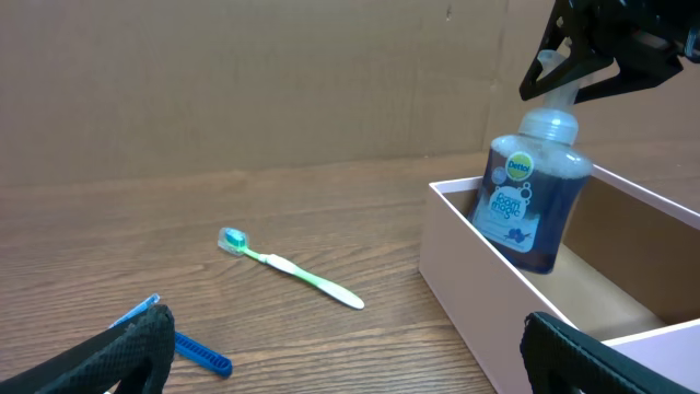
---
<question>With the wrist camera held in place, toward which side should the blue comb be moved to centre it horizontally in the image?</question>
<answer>right</answer>
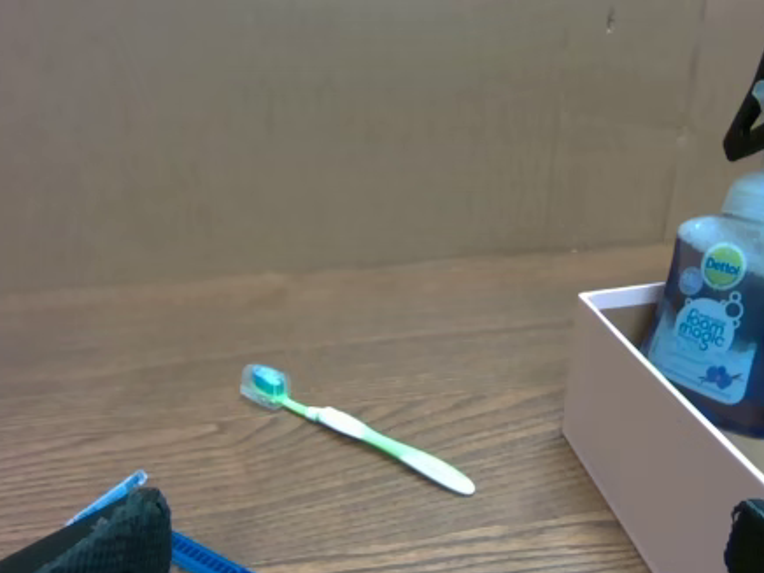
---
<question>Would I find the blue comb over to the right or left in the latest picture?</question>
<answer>left</answer>
